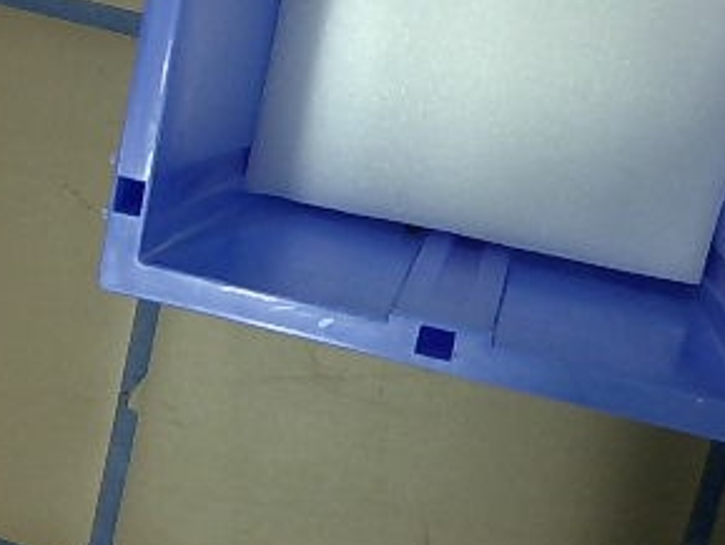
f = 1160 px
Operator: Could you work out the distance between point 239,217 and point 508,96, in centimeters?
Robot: 10.6
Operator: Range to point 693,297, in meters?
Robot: 0.421
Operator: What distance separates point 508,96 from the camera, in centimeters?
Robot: 41.6
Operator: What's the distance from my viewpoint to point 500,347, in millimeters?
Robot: 328
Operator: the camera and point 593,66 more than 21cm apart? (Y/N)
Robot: Y
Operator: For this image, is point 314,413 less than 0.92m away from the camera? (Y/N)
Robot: Y
